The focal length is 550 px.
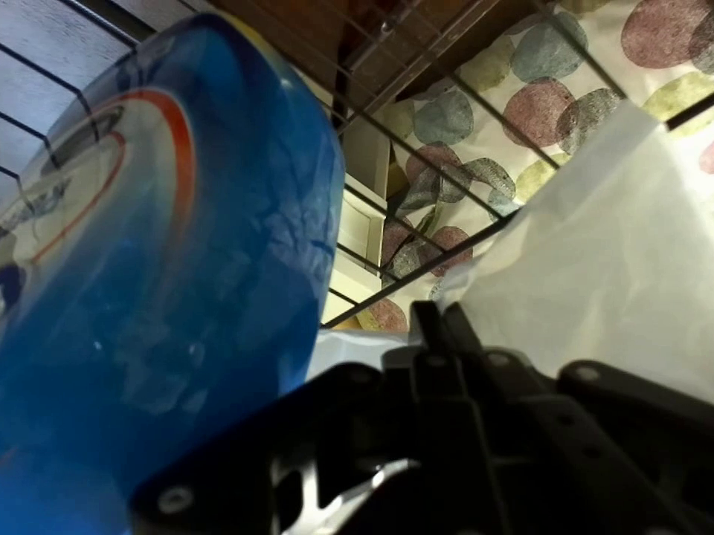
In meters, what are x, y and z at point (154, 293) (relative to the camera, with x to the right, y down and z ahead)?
(-0.039, 0.005, 0.105)

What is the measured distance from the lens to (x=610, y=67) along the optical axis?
95.5cm

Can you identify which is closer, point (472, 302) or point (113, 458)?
point (113, 458)

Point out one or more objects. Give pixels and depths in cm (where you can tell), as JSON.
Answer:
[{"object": "cloth", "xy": [612, 283]}, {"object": "bottle", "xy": [219, 245], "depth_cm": 11.6}]

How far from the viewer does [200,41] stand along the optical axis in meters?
0.14

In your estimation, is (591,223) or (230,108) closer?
(230,108)

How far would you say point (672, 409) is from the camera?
0.11m

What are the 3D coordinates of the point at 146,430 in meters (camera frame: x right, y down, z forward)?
(-0.039, 0.030, 0.100)

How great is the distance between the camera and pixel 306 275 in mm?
135

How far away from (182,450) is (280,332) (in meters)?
0.03

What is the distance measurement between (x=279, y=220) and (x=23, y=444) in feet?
0.23

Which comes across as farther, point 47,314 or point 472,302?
point 472,302

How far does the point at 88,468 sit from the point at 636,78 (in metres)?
1.07

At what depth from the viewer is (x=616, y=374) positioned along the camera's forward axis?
0.398 ft

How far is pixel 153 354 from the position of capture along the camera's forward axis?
4.06 inches

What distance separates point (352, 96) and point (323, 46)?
5.1 centimetres

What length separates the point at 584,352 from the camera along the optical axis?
18.3 centimetres

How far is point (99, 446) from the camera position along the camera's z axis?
95 mm
